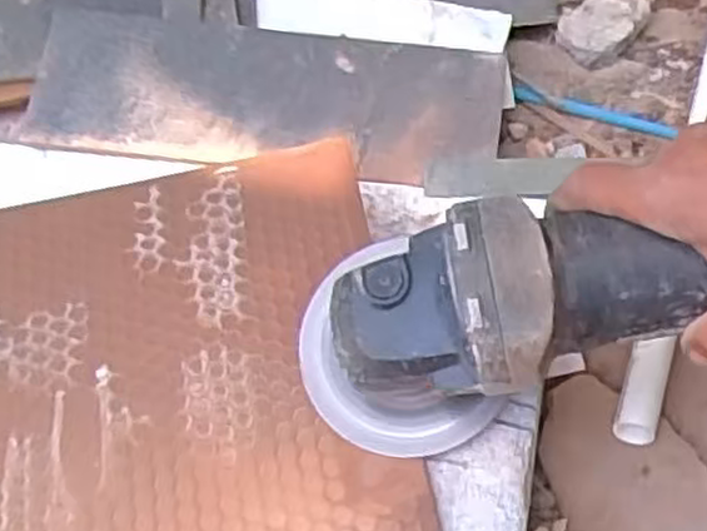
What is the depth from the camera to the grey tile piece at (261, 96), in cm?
58.4
